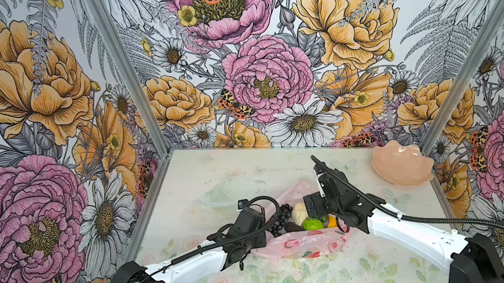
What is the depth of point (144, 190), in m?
1.121
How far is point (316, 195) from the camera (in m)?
0.776
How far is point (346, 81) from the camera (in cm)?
102.6
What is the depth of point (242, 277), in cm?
87.5
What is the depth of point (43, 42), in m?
0.640
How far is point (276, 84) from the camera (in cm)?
103.7
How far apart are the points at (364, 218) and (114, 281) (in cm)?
48.3
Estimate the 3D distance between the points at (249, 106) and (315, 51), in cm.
33.4
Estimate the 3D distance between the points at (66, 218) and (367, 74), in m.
1.041
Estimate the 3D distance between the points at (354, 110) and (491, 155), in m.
0.495
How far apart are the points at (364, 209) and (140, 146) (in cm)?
91.3
